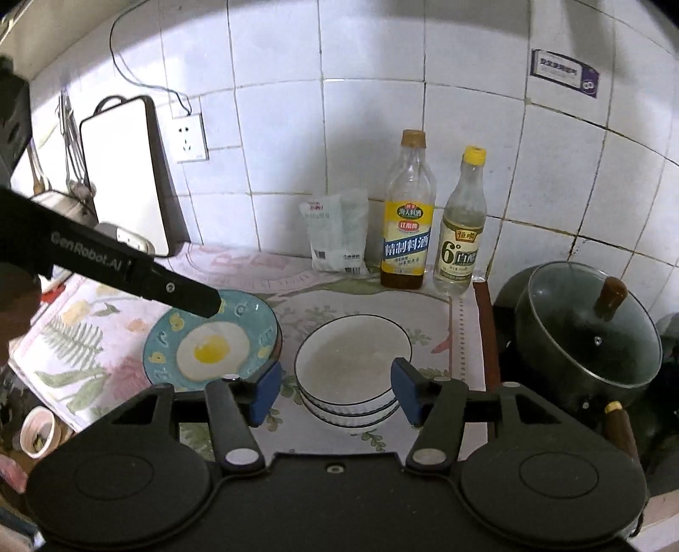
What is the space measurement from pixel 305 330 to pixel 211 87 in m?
0.457

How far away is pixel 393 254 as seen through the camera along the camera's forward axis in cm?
50.4

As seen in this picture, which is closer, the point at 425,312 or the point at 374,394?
the point at 374,394

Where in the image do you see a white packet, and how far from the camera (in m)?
(339, 232), 0.534 m

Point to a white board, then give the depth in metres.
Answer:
(122, 170), 0.554 metres

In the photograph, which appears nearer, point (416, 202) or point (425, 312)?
point (416, 202)

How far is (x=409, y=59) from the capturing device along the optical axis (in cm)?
35.1

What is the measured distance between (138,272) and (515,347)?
18.08 inches

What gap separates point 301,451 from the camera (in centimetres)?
33.4

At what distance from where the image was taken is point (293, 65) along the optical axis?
1.292 ft

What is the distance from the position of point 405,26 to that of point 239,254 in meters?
0.536

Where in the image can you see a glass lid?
(589, 331)

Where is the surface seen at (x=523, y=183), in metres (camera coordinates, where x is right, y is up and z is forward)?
(0.309, 0.178, 0.422)

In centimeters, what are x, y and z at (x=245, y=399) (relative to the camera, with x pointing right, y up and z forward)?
(-3.0, -3.6, 10.0)

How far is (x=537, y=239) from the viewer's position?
473mm

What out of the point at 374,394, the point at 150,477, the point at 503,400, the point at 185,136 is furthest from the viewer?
the point at 185,136

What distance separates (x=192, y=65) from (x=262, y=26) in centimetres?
15.3

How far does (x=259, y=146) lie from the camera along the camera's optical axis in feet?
1.646

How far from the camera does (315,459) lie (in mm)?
57

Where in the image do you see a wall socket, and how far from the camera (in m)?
[192, 139], 0.509 m

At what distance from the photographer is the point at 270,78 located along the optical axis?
1.363 feet
